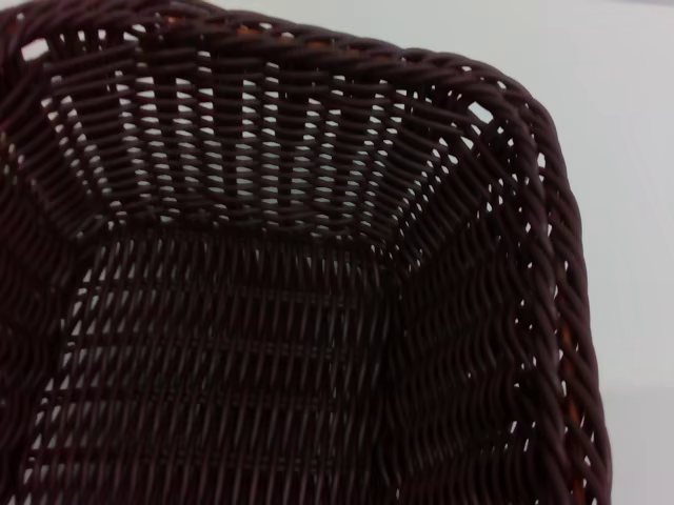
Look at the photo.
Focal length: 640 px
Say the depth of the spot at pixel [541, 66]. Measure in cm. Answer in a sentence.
The spot at pixel [541, 66] appears at a camera distance of 38.9 cm.

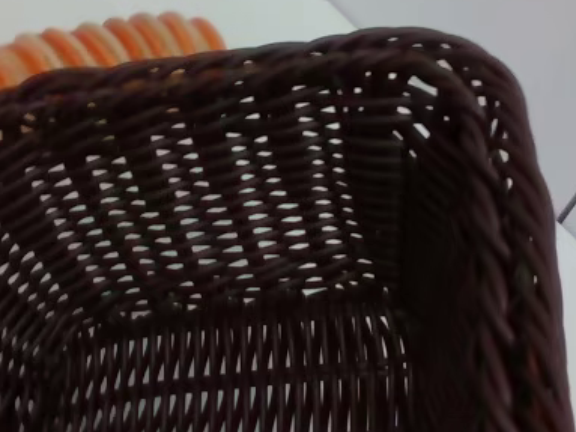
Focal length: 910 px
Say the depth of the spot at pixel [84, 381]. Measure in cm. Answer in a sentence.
The spot at pixel [84, 381] appears at a camera distance of 39.7 cm.

